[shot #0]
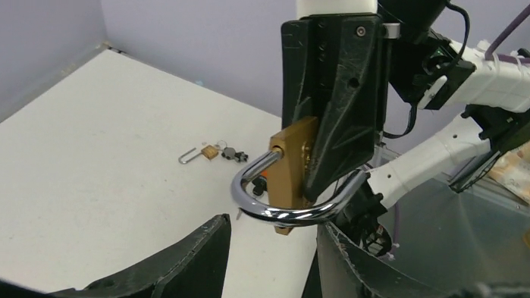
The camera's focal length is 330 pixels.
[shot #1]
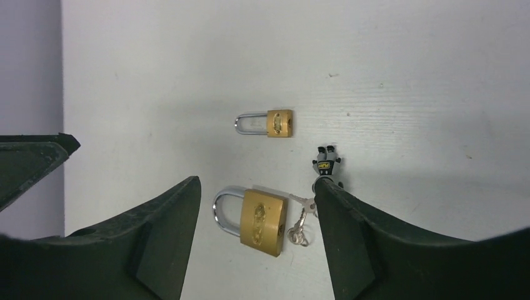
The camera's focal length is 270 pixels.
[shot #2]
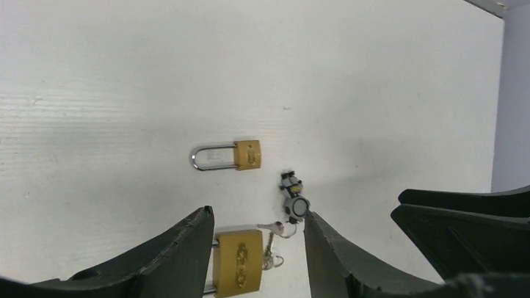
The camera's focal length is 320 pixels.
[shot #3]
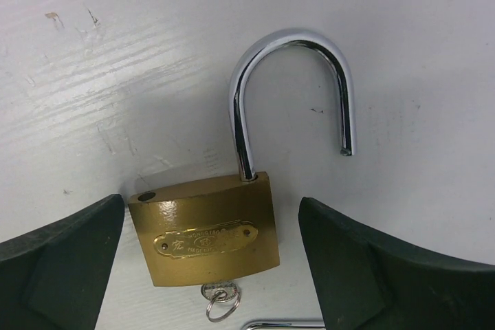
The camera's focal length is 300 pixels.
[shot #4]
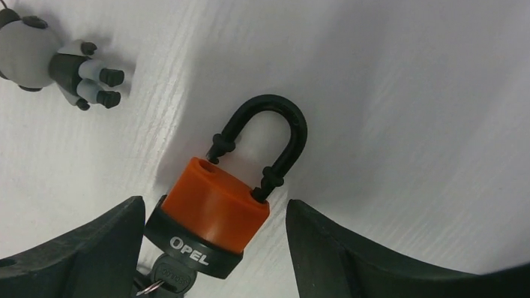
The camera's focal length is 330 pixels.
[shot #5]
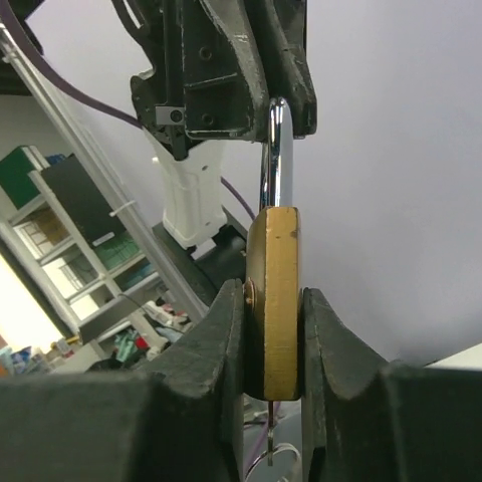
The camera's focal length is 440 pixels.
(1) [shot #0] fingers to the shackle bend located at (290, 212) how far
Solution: 14 mm
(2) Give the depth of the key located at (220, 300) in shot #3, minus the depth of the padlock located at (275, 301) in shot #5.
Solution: 66 mm
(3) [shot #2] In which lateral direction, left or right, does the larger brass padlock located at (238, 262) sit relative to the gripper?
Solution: Left
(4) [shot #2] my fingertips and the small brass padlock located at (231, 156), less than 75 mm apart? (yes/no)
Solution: No
